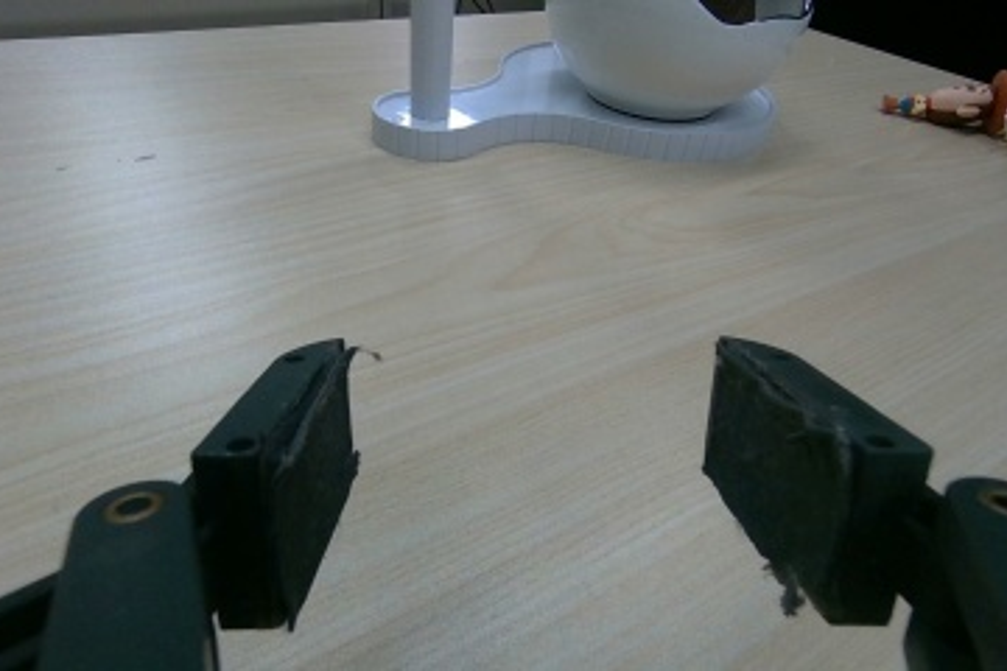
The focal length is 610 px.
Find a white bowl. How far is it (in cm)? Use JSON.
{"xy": [664, 62], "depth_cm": 28.7}
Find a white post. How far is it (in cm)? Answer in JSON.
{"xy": [429, 76], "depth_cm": 29.0}
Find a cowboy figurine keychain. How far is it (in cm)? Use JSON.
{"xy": [988, 107], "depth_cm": 38.6}
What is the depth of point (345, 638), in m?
0.123
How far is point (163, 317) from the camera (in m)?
0.192
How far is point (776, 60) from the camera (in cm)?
29.8
